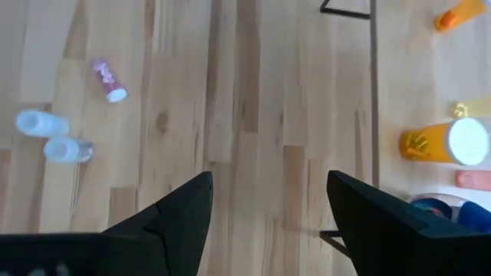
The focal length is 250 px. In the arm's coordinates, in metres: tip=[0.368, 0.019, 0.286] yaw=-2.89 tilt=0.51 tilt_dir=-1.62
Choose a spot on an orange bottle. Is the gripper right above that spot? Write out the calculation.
Orange bottle: at (457, 16)
Going straight down, the gripper lands at: (227, 172)
Gap right in the picture ≈ 0.255 m
Gap up in the picture ≈ 0.183 m
Picture right, in the arm's axes = (cos(yaw), sin(yaw)) = (cos(-2.89), sin(-2.89)) = (-0.969, -0.249)
Picture up, in the arm's axes = (-sin(yaw), cos(yaw)) = (0.249, -0.969)
Move = gap right * picture right + gap up * picture up = 0.255 * (-0.969, -0.249) + 0.183 * (0.249, -0.969) = (-0.202, -0.241) m
Goal = tip + move = (0.368, 0.019) + (-0.202, -0.241) = (0.166, -0.222) m
Distance to move = sqrt((-0.202)^2 + (-0.241)^2) = 0.314 m
Lined up (within 0.02 m)? 0.314 >= 0.02, so no
